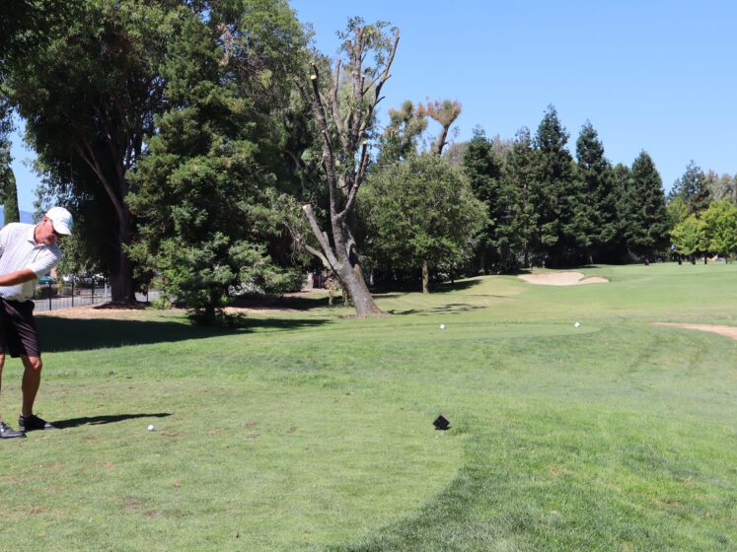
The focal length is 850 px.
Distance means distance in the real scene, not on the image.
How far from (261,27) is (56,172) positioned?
1577 centimetres

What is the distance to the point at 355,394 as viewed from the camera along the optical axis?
12328 millimetres

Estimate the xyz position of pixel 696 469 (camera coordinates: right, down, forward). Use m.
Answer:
(3.39, 2.01, 9.05)

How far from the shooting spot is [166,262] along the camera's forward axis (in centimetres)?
3464

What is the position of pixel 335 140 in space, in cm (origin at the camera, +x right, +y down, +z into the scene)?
(-188, -775, 4839)

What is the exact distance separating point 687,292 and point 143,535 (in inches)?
2248

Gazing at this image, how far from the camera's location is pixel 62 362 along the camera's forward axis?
19.9 meters

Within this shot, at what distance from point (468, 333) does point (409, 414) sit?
53.4 feet

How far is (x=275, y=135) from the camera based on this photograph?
46.0 metres

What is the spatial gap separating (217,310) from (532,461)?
32040 mm

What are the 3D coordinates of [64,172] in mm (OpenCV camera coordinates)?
(-17783, -6098, 48538)

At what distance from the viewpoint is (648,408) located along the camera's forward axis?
13623 millimetres

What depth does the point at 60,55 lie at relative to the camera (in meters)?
35.6

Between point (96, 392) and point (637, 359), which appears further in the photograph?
point (637, 359)

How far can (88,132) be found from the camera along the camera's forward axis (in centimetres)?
4245

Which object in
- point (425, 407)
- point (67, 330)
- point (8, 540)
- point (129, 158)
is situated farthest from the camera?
point (129, 158)

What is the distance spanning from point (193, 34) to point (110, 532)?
3343cm

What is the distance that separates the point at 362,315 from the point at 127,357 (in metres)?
22.0

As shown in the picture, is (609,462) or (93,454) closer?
(93,454)

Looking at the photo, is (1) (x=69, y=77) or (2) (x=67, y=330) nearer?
(2) (x=67, y=330)

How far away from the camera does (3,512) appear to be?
5.39m

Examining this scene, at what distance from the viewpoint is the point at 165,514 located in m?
5.47

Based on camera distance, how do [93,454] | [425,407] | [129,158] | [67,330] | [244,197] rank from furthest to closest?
1. [129,158]
2. [244,197]
3. [67,330]
4. [425,407]
5. [93,454]
